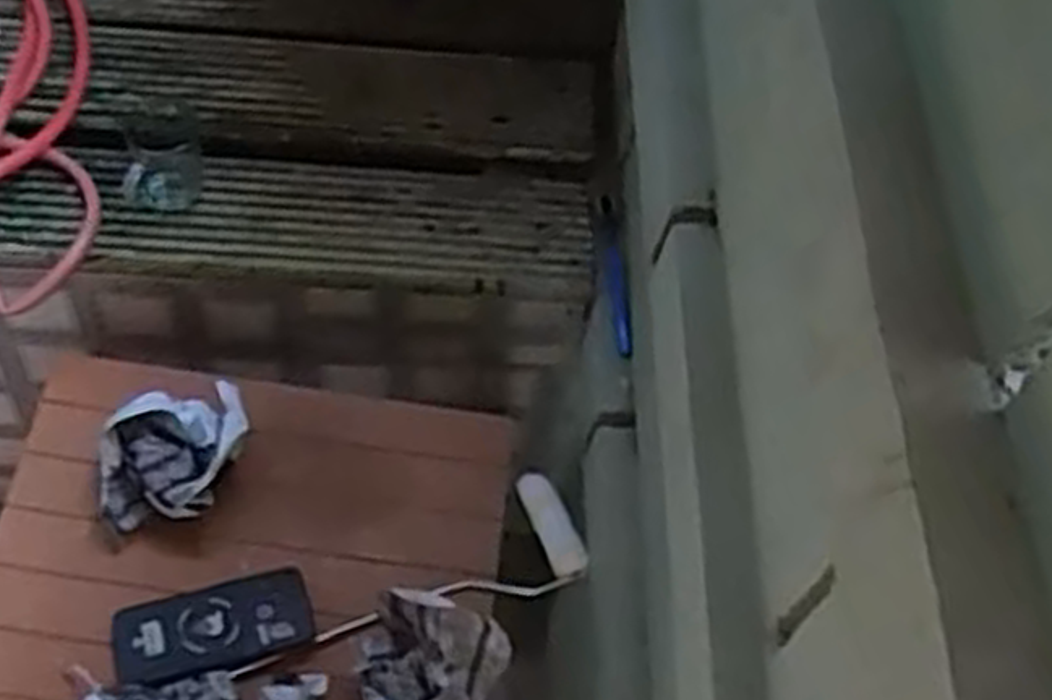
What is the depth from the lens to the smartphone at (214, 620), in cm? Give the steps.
Opposite edges: (111, 654), (312, 604)
Real span across the line of sight ≈ 18.2 cm
Span in pixels = √((312 − 111)² + (654 − 604)²) = 207 px
Focal length ≈ 1250 px
Distance from the camera = focal length × real span / span in pixels = 1250 × 18.2 / 207 = 109.9 cm
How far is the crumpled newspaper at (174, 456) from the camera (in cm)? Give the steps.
Opposite edges: (236, 386), (112, 531)
Real span across the line of sight ≈ 17.4 cm
Span in pixels = √((236 − 112)² + (531 − 386)²) = 191 px
Distance from the camera = focal length × real span / span in pixels = 1250 × 17.4 / 191 = 113.9 cm
